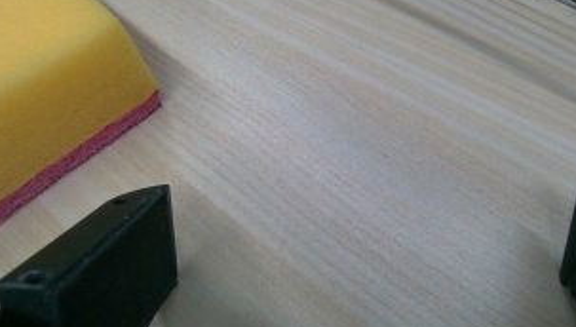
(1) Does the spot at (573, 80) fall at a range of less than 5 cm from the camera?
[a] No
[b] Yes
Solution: a
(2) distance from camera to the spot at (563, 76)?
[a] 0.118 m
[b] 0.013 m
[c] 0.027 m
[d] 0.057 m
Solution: a
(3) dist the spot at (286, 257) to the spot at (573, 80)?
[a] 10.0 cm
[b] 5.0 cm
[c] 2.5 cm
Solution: a
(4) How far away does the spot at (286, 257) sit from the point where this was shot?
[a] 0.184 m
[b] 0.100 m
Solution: b
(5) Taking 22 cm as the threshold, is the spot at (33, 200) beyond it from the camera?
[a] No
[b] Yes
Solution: a
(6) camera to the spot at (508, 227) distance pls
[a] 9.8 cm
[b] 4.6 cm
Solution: a
